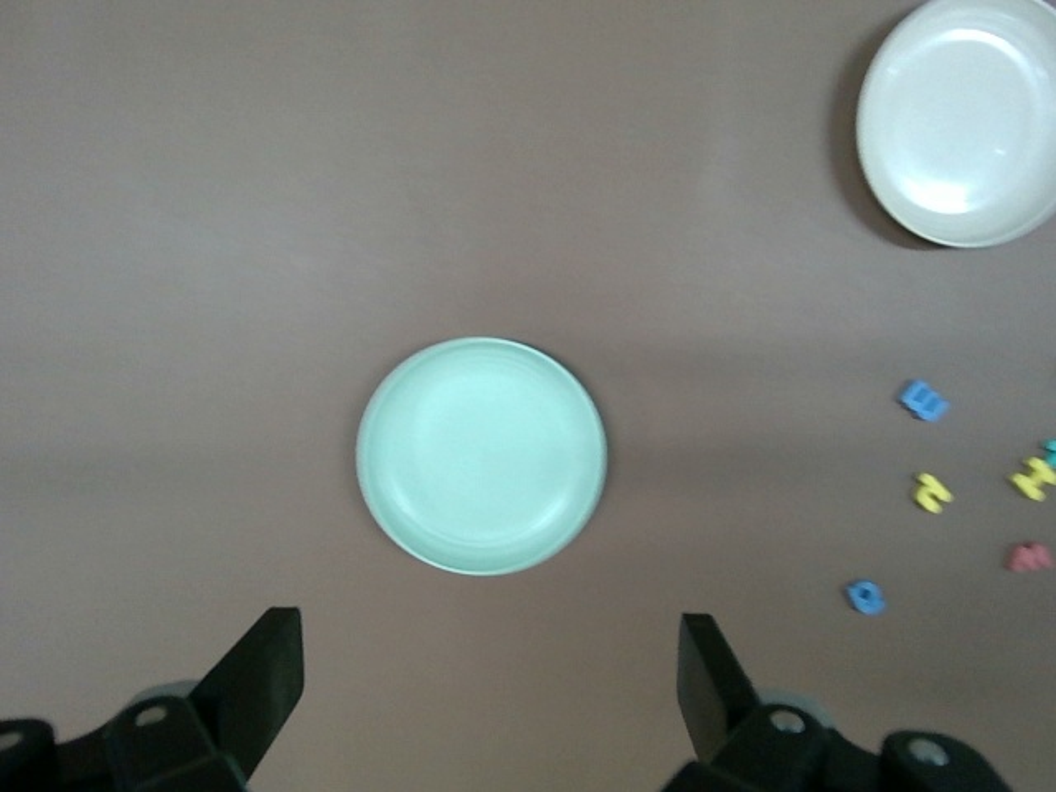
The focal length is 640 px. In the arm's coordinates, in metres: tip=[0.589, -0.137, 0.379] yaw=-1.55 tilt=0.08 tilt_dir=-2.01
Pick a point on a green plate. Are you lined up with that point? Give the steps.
Green plate: pixel (482, 438)
Going straight down, the gripper lands at: (489, 421)
Gap right in the picture ≈ -0.005 m
Gap up in the picture ≈ -0.014 m
Picture right, in the arm's axes = (cos(yaw), sin(yaw)) = (cos(-1.55), sin(-1.55)) = (0.021, -1.000)
Picture up, in the arm's axes = (-sin(yaw), cos(yaw)) = (1.000, 0.021)
Move = gap right * picture right + gap up * picture up = -0.005 * (0.021, -1.000) + (-0.014) * (1.000, 0.021) = (-0.014, 0.005) m
Goal = tip + move = (0.589, -0.137) + (-0.014, 0.005) = (0.575, -0.132) m
Distance to move = sqrt((-0.014)^2 + 0.005^2) = 0.015 m
Lined up (within 0.02 m)? 0.015 < 0.02, so yes
